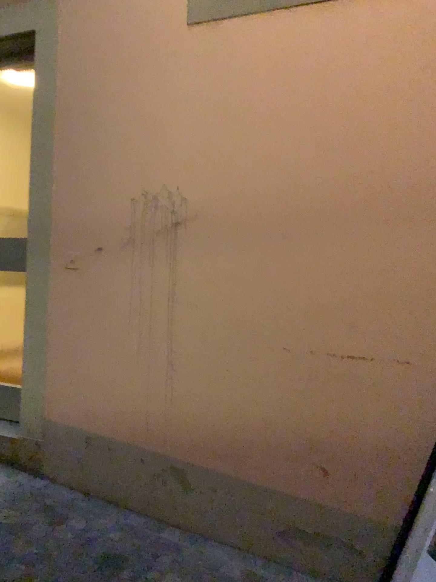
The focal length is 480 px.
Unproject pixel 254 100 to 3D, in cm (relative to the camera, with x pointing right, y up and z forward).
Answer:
(17, 82, 215)

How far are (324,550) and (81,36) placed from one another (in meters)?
2.73

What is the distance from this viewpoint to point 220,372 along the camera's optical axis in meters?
2.21

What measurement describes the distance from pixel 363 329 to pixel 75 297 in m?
1.46

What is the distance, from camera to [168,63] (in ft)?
7.60

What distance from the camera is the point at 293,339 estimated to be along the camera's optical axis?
6.81ft

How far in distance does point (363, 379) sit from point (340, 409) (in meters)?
0.16

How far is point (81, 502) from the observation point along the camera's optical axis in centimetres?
236

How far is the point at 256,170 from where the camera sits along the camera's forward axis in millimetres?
2145

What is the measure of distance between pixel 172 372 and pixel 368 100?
1.47 metres

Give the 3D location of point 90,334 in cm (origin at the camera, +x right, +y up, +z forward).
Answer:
(-65, -26, 250)

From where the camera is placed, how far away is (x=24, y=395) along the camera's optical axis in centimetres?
261

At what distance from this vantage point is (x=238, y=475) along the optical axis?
2178 mm

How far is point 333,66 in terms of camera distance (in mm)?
2023

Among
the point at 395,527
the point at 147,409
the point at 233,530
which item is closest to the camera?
the point at 395,527

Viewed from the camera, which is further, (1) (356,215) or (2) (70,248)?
(2) (70,248)

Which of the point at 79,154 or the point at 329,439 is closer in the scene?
the point at 329,439

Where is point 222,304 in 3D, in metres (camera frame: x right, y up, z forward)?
(0.02, -0.09, 2.20)

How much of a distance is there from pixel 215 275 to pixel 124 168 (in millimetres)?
736

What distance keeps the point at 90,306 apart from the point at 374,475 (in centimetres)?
154

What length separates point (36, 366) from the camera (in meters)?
2.60

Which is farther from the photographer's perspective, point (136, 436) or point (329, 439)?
point (136, 436)

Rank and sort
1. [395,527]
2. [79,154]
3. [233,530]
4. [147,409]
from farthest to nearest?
1. [79,154]
2. [147,409]
3. [233,530]
4. [395,527]
